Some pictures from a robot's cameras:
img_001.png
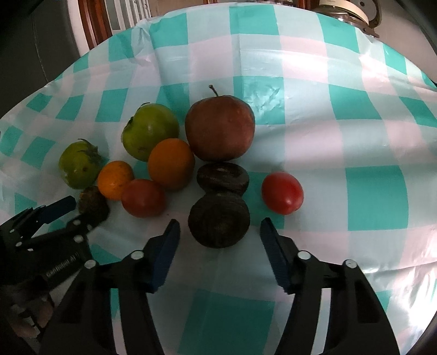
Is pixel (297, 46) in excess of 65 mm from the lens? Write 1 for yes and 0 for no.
1
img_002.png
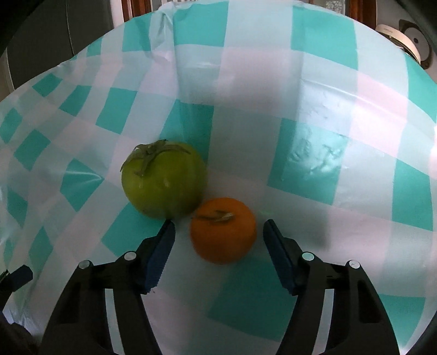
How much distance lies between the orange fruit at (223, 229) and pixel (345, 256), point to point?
88 mm
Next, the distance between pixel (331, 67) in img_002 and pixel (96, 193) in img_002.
246 mm
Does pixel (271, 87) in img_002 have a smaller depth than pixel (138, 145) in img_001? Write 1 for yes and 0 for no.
1
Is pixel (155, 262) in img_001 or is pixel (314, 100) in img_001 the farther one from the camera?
Pixel (314, 100) in img_001
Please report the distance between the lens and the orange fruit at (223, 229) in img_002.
93 mm
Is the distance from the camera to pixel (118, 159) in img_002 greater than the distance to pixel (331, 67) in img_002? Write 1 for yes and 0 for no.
1
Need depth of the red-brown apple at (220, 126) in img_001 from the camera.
119 mm
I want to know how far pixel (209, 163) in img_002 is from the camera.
144 mm
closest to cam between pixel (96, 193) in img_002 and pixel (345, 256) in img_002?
Pixel (345, 256) in img_002
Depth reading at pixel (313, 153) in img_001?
132 mm
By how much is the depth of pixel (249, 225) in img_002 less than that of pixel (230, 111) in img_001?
22 mm
